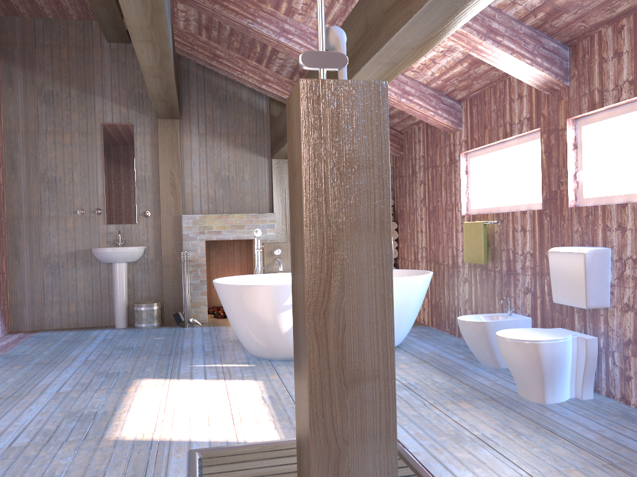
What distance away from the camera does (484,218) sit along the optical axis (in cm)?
474

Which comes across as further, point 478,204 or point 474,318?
point 478,204

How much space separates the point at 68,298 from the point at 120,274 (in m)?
0.73

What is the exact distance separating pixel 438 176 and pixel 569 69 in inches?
83.9

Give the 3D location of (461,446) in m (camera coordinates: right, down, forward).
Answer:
(0.69, 1.00, 2.64)

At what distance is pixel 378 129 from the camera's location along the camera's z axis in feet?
5.15

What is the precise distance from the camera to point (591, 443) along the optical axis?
104 inches

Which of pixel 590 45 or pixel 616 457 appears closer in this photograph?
pixel 616 457

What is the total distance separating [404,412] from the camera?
3160 millimetres

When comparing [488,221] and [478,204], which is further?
[478,204]

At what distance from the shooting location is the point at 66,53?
6462 mm

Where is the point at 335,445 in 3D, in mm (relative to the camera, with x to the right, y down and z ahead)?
(48, 583, 1549)

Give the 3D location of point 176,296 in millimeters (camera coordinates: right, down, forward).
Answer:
(-1716, 702, 6661)

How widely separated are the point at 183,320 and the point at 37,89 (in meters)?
3.18

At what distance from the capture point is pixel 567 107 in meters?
3.62

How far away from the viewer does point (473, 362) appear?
429cm

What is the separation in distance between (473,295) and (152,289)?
12.5 ft

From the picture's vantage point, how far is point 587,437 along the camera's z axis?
8.91ft

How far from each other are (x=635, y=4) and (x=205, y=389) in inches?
136

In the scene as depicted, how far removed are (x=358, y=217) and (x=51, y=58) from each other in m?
6.19

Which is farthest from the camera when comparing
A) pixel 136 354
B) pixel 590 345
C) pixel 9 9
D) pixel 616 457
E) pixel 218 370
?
pixel 9 9

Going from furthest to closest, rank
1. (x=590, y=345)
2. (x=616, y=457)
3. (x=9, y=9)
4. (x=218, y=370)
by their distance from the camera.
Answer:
1. (x=9, y=9)
2. (x=218, y=370)
3. (x=590, y=345)
4. (x=616, y=457)

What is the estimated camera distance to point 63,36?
6452 mm
